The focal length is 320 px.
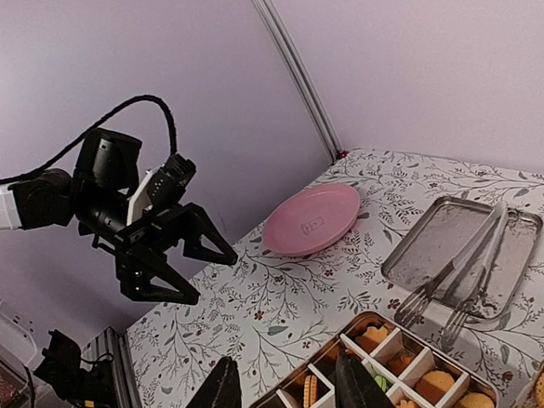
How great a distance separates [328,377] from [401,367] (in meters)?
0.075

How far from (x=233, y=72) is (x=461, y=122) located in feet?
1.615

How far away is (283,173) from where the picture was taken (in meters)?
0.793

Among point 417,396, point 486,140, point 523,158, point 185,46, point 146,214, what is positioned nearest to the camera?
point 417,396

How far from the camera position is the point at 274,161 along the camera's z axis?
77.3 cm

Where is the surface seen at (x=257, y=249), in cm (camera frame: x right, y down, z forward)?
(-3.0, 9.0, 62.5)

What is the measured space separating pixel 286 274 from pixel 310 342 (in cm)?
15.2

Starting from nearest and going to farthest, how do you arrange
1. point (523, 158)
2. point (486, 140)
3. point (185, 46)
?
1. point (523, 158)
2. point (486, 140)
3. point (185, 46)

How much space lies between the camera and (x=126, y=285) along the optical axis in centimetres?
28.7

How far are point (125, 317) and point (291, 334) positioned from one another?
1.512ft

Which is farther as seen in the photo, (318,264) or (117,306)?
(117,306)

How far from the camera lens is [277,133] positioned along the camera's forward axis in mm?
762

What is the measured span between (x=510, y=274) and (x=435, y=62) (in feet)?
1.182

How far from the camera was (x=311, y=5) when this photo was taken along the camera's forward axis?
581 mm

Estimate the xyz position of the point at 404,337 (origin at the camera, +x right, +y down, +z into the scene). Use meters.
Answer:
(0.134, 0.136, 0.282)

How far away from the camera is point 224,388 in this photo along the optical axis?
0.076 metres

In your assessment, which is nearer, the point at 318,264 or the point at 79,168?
the point at 79,168

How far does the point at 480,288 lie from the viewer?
1.021 feet

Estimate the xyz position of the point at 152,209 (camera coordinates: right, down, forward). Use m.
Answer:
(-0.123, 0.006, 0.309)

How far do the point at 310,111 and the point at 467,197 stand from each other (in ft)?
1.546

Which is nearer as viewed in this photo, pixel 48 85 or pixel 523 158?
pixel 523 158

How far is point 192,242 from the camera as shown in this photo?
368 millimetres

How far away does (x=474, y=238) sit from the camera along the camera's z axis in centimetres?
37.4
